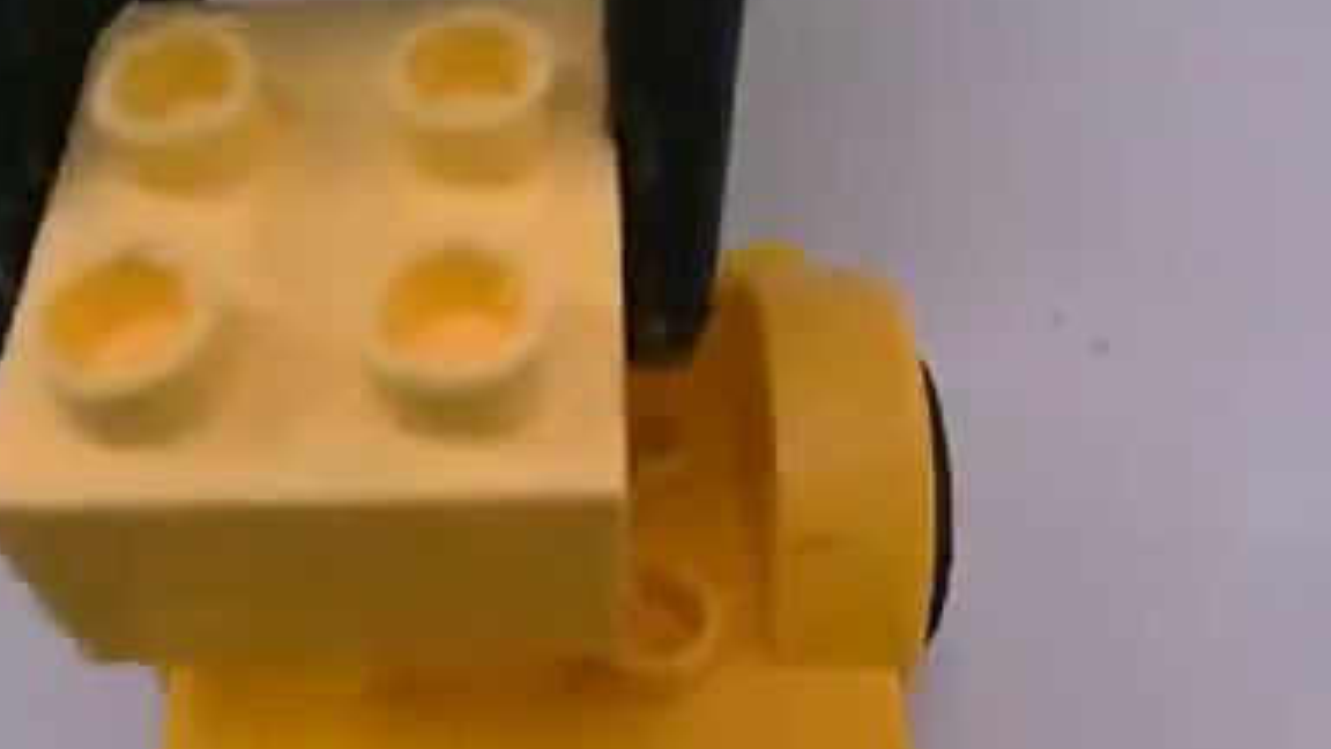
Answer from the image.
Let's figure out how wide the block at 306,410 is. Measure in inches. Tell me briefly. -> The block at 306,410 is roughly 1.3 in across.
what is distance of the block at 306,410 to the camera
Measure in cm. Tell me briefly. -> The distance between the lens and the block at 306,410 is 7.0 cm.
